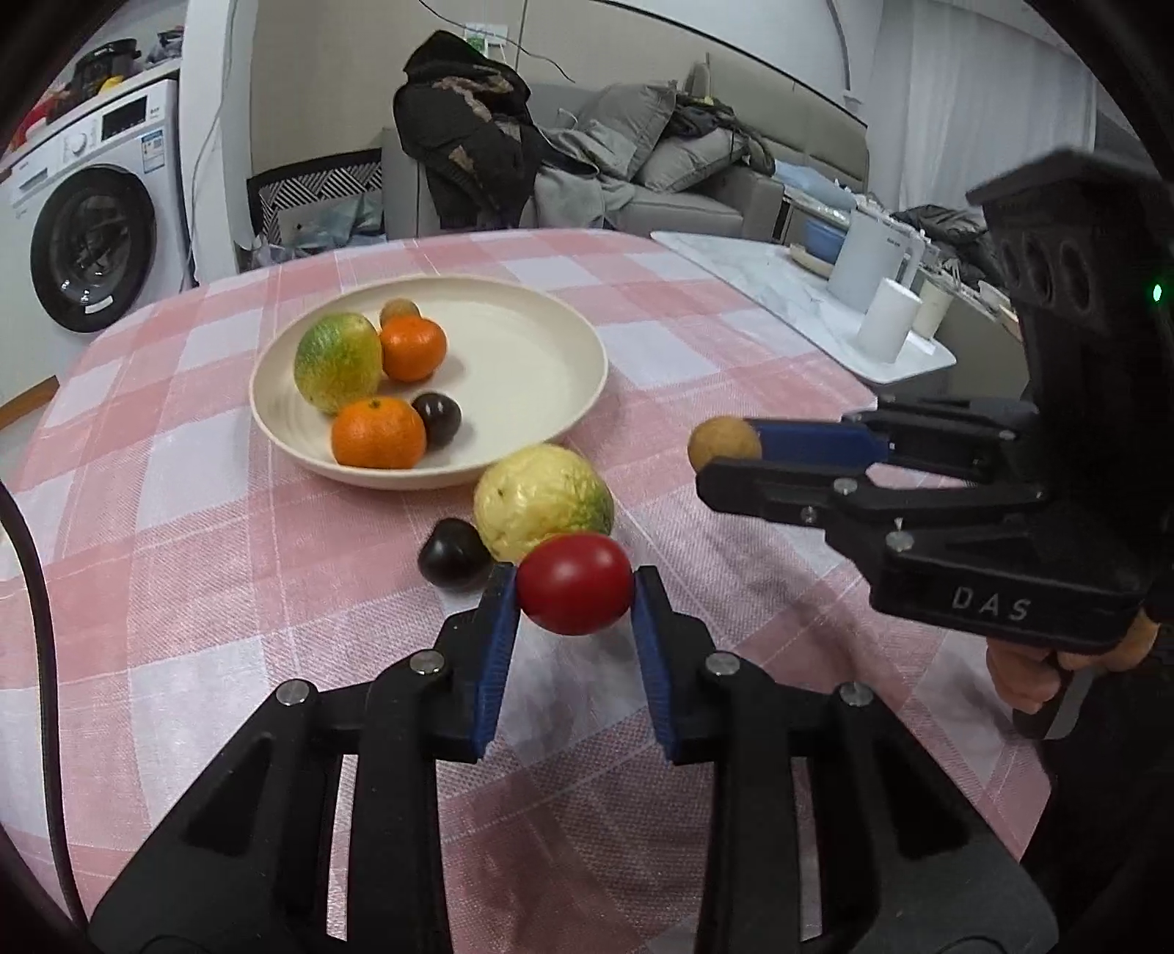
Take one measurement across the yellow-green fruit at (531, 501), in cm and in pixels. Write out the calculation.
True span ≈ 4.4 cm
Edge pixels: (474, 520), (601, 479)
Span in the image = √((601 − 474)² + (520 − 479)²) = 133 px
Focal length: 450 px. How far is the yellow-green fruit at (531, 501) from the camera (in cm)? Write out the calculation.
Distance = focal length × true span / span in the image = 450 × 4.4 / 133 = 14.9 cm
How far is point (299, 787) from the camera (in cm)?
4.6
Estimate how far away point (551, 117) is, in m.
1.398
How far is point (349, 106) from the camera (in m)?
1.102
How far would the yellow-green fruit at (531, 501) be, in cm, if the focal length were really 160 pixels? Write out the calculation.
Distance = focal length × true span / span in the image = 160 × 4.4 / 133 = 5.3 cm
